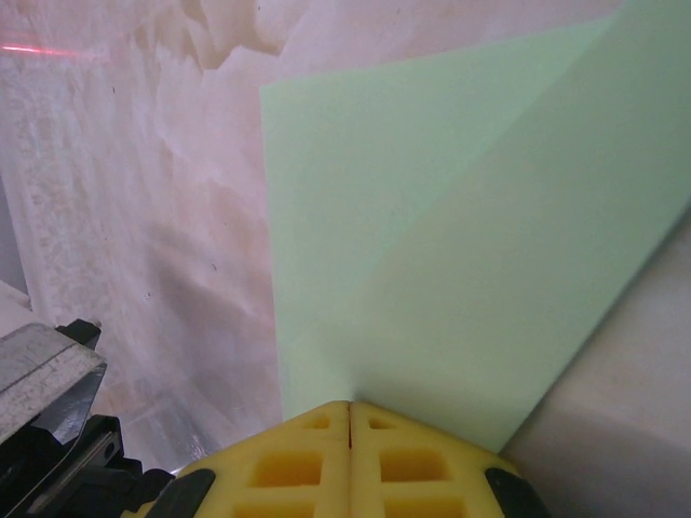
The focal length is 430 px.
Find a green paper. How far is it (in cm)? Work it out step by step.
Position in the image: (471, 200)
Edge pixels: (476, 49), (501, 446)
Size in the image = sqrt((501 - 476)^2 + (446 - 49)^2) = 398 px
Actual size: about 6.1 cm
Distance from the camera = focal length * actual size / size in the image = 430 * 6.1 / 398 = 6.6 cm
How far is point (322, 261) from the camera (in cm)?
9.2
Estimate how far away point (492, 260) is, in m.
0.063
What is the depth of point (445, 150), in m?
0.065
